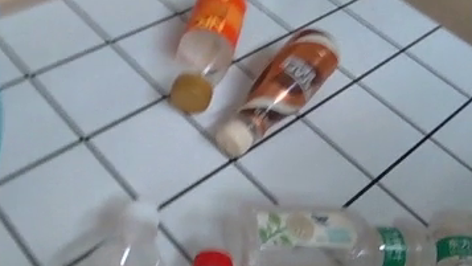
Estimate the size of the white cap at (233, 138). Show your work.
Physical size ≈ 3.4 cm
Opposite edges: (222, 150), (248, 124)
Size in pixels = sqrt((248 - 222)^2 + (150 - 124)^2) = 37 px
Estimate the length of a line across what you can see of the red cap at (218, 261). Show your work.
Physical size ≈ 2.7 cm
Opposite edges: (195, 258), (232, 264)
Size in pixels = sqrt((232 - 195)^2 + (264 - 258)^2) = 37 px
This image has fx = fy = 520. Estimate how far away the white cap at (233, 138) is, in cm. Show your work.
Distance = focal length * physical size / size in pixels = 520 * 3.4 / 37 = 47.8 cm
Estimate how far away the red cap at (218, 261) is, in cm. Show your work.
Distance = focal length * physical size / size in pixels = 520 * 2.7 / 37 = 37.9 cm
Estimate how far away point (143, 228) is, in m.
0.395
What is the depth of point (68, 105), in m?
0.514
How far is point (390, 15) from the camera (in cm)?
69.7
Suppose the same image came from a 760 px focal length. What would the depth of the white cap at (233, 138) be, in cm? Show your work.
Distance = focal length * physical size / size in pixels = 760 * 3.4 / 37 = 69.8 cm
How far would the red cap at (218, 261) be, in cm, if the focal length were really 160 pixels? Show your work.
Distance = focal length * physical size / size in pixels = 160 * 2.7 / 37 = 11.7 cm
